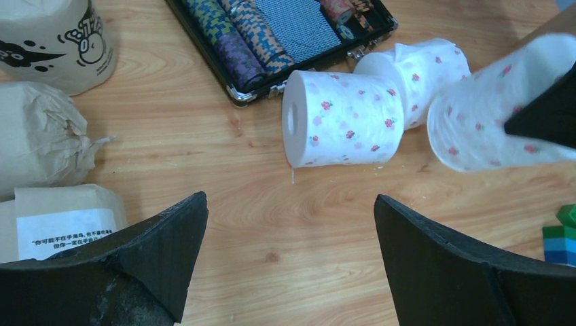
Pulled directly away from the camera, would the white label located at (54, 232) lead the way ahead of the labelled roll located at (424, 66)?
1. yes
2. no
2.
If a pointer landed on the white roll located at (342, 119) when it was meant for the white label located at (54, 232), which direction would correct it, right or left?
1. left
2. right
1.
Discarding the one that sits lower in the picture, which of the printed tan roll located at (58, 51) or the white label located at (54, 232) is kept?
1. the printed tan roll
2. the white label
1.
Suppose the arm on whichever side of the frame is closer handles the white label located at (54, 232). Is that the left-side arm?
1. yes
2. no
1.
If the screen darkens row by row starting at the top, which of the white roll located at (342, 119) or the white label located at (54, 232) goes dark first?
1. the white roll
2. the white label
1.
